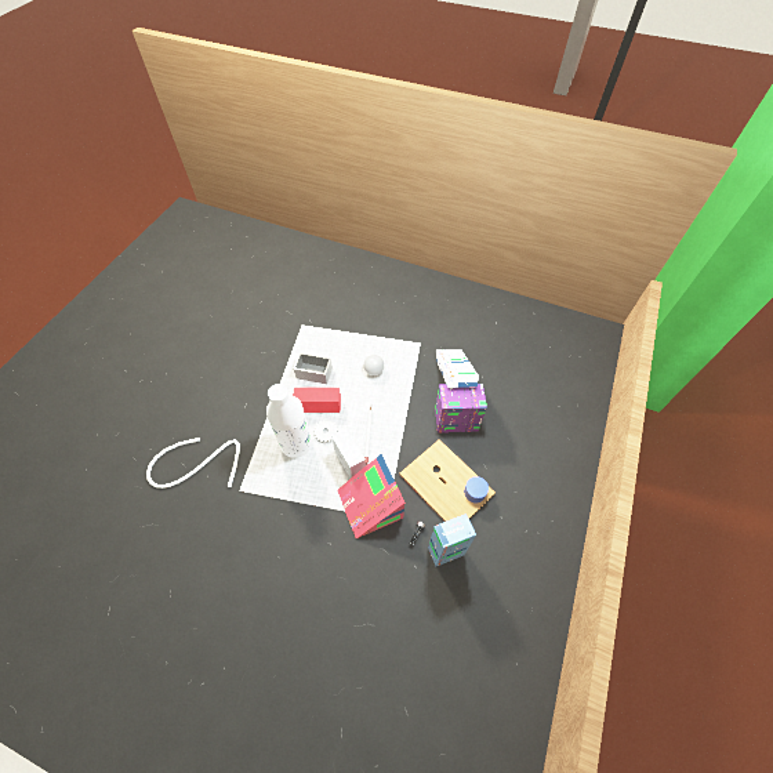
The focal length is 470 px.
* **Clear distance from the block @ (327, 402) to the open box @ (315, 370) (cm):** 3 cm
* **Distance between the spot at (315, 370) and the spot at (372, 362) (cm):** 12 cm
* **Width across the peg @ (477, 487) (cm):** 4 cm
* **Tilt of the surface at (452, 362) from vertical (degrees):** 53 degrees
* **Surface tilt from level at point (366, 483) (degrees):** 42 degrees
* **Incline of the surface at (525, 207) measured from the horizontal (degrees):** 90 degrees
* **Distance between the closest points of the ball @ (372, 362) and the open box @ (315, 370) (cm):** 6 cm
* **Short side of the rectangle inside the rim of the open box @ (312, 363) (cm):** 4 cm
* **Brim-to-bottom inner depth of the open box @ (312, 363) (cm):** 3 cm
